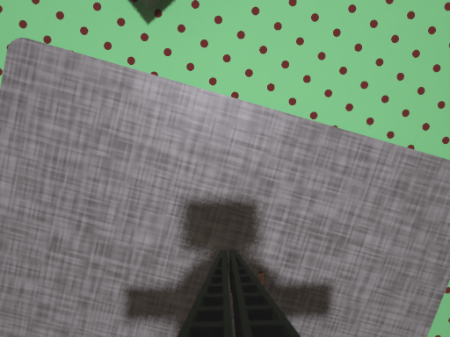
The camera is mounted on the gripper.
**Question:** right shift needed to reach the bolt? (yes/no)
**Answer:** yes

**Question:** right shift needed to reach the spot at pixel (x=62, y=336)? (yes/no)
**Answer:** no

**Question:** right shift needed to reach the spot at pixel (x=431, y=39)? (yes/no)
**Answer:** yes

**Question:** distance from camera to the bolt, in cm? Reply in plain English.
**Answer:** The camera is 20.1 centimeters from the bolt.

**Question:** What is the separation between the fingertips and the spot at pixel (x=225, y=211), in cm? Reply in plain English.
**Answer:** It measures 5.8 centimeters.

